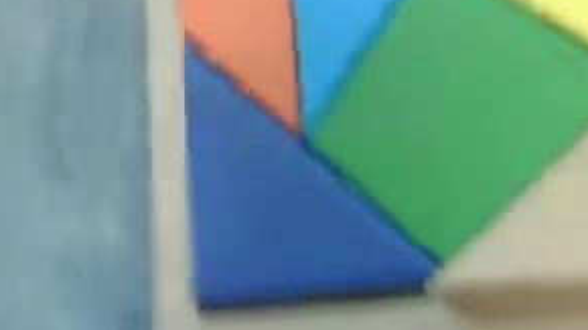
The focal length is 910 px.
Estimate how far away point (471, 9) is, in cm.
13.0
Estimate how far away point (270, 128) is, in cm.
15.0
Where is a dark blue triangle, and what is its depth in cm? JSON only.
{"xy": [282, 231], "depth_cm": 14.7}
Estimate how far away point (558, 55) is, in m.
0.12
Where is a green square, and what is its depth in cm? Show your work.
Location: (473, 92)
Endpoints: (395, 220), (532, 14)
Size in pixels = sqrt((532 - 395)^2 + (220 - 14)^2) = 247 px
Real size: about 3.4 cm
Distance from the camera = focal length * real size / size in pixels = 910 * 3.4 / 247 = 12.5 cm
